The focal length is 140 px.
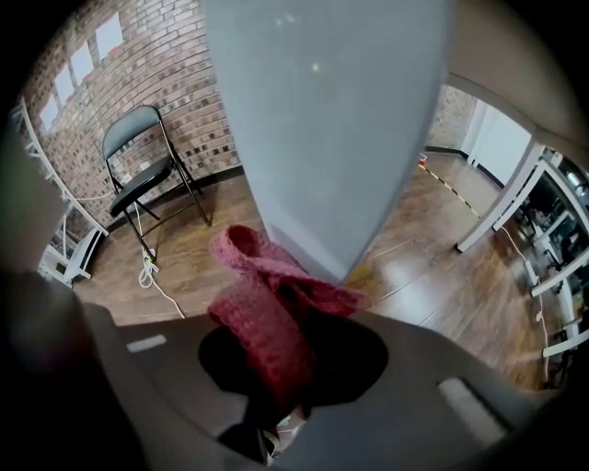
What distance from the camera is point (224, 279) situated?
0.540 m

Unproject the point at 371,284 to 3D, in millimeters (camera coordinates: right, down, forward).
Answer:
(288, 207, 486)

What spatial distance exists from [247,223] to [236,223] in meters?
0.069

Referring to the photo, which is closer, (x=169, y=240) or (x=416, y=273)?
(x=416, y=273)

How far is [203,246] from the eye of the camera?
65.4cm

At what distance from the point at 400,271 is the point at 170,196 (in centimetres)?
170.2

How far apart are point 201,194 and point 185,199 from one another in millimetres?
153

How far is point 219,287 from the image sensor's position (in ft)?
1.699

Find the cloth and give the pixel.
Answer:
[253, 275]

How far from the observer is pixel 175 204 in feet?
3.023

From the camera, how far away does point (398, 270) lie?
0.505m

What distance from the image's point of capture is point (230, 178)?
106.6cm

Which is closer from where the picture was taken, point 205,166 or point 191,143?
point 191,143

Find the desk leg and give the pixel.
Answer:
(322, 128)

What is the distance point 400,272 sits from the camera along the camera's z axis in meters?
0.499

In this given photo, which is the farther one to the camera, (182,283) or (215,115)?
(215,115)

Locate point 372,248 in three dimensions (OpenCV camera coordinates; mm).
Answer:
(338, 77, 583)

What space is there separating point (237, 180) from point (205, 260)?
2.314 feet

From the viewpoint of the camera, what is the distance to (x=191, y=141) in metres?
0.746
